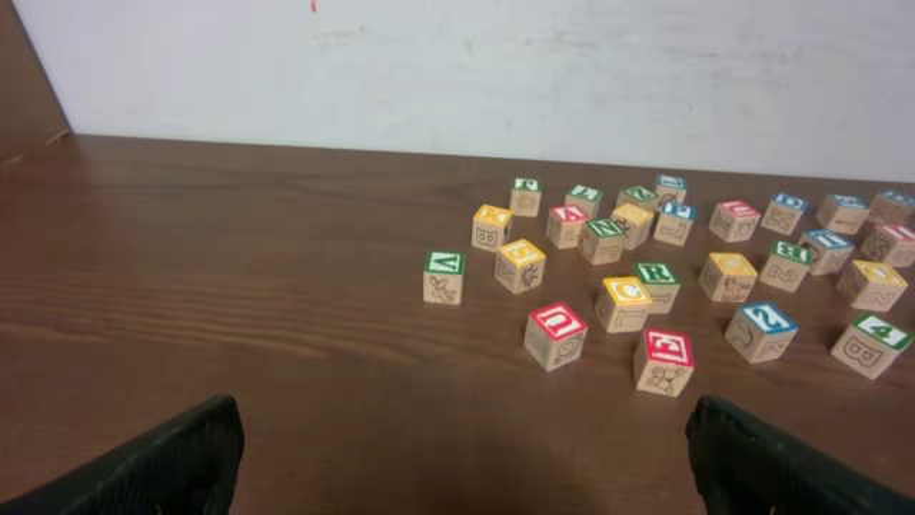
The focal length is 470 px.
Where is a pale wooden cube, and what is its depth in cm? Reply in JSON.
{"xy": [872, 344], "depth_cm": 31.7}
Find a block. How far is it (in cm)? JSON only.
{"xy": [558, 328], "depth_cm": 31.3}
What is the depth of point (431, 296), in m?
0.371
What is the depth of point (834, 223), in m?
0.477
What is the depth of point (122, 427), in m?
0.273
